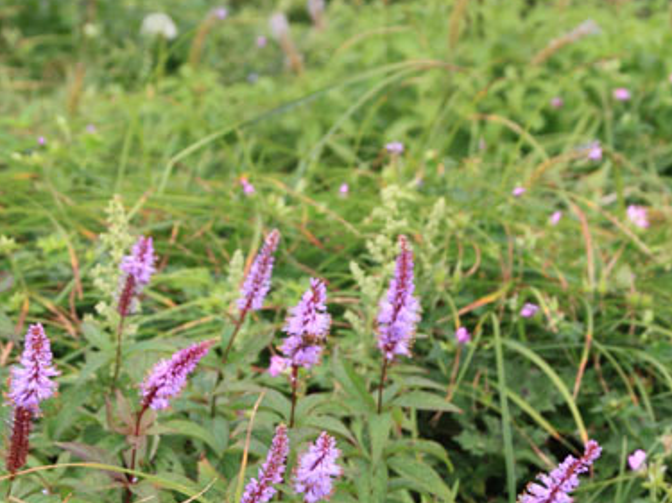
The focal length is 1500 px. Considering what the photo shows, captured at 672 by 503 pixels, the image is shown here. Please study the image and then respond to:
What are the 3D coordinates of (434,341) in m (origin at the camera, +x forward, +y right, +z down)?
(3.27, 0.22, 0.20)

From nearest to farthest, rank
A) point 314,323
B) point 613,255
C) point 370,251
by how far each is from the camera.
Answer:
1. point 314,323
2. point 370,251
3. point 613,255

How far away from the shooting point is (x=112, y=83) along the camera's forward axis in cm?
572

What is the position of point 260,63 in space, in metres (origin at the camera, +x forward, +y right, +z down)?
(5.93, -0.29, -0.74)

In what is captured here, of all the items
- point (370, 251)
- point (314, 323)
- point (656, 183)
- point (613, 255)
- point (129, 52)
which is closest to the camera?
point (314, 323)

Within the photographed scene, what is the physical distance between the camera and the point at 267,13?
6978 millimetres

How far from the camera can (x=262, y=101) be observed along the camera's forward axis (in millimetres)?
4747

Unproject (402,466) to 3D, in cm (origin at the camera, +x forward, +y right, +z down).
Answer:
(251, 11, 36)

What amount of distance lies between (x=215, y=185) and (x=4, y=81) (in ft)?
6.08

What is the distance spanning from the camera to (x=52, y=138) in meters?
4.70

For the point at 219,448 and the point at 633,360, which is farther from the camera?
the point at 633,360

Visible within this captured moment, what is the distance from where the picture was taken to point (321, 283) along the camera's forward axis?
2.22m

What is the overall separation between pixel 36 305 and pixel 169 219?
1.62 ft

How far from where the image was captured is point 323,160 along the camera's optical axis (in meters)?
4.67

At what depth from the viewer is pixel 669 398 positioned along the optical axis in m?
3.38

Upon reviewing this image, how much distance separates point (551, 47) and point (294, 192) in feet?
3.68

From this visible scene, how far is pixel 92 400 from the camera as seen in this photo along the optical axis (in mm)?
2626

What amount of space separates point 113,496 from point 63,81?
13.0ft

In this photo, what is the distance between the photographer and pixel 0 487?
2416 mm

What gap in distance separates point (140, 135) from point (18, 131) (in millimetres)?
461

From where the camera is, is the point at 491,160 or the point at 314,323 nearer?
the point at 314,323

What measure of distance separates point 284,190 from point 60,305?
2.14ft

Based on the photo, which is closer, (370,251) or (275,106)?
(370,251)
